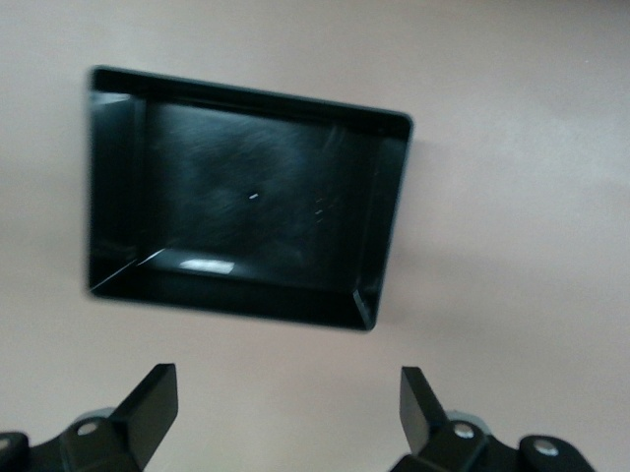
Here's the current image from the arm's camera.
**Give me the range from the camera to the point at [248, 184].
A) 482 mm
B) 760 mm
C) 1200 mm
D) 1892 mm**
A)

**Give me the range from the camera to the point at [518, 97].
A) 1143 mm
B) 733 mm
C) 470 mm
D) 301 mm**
C)

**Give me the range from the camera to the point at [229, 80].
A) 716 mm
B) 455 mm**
B)

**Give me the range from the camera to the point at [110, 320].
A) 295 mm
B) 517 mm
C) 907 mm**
B)

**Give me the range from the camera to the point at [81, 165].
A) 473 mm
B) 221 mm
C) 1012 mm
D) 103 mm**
A)

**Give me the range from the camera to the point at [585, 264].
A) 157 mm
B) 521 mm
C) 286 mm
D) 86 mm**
B)

